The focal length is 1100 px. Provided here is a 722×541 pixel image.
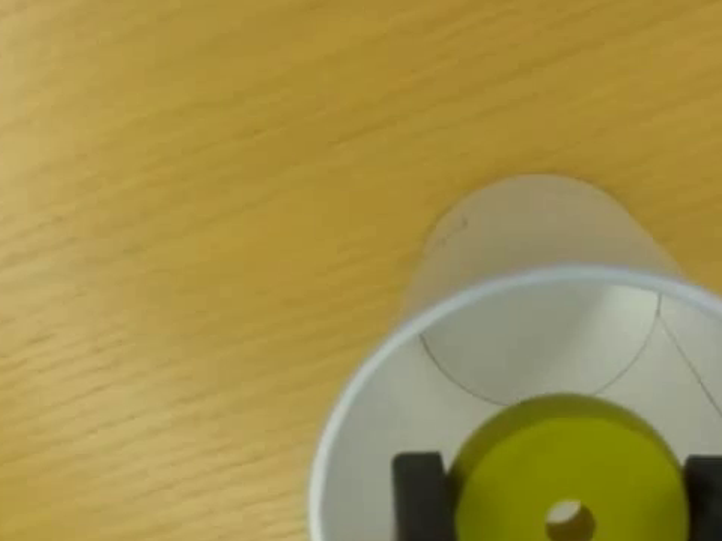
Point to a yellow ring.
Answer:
(570, 474)

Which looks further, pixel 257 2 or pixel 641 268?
pixel 257 2

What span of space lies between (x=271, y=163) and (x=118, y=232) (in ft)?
0.146

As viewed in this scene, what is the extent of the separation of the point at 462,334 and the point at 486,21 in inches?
2.99

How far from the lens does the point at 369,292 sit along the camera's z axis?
284mm

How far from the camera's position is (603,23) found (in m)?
0.256

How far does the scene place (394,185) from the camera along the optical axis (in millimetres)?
273

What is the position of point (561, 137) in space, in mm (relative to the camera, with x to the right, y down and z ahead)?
(48, -31, 265)

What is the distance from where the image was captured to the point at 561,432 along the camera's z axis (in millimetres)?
159

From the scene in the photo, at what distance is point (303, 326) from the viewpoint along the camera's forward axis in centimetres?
28.8

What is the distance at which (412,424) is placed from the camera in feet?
0.773

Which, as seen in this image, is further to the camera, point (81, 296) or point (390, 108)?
point (81, 296)

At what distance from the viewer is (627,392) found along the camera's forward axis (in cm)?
27.4

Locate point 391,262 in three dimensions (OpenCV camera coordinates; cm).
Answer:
(0.8, -0.2, 28.0)

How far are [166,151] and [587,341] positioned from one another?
115mm

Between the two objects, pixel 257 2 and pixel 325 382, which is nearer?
pixel 257 2

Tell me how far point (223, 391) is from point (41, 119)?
8.4 centimetres

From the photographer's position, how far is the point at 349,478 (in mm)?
191
